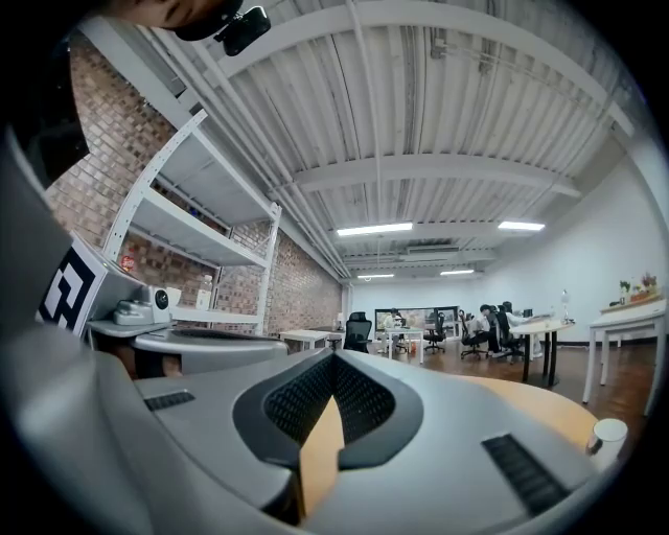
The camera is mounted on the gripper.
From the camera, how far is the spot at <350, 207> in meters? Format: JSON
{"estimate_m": 2.63}
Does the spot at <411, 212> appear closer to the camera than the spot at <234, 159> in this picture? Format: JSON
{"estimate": false}
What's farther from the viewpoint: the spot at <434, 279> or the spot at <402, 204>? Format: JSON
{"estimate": "spot at <434, 279>"}
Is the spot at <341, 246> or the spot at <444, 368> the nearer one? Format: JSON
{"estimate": "spot at <444, 368>"}
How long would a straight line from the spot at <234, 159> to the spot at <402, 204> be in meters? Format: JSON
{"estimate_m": 2.51}
